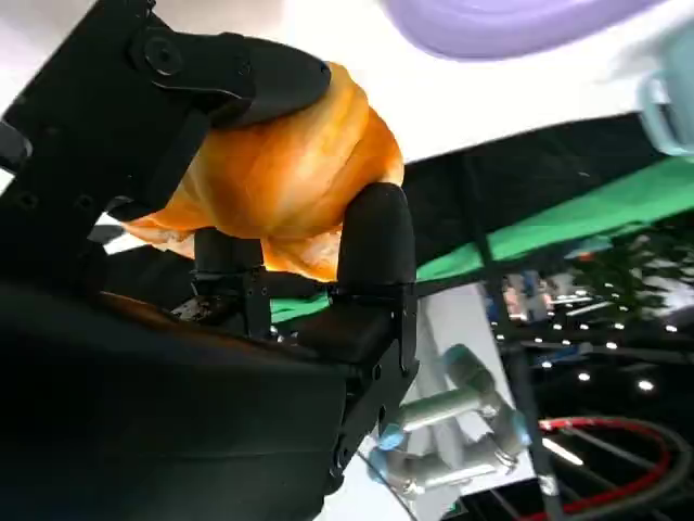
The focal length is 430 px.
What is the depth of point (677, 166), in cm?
72.0
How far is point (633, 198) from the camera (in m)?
0.72
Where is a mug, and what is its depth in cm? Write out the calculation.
Location: (676, 76)
Endpoints: (666, 43), (666, 153)
Apparent size = 153 - 43 = 110 px
Physical size ≈ 8.5 cm
Depth = focal length × physical size / apparent size = 430 × 8.5 / 110 = 33.2 cm
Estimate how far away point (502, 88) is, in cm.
32.1
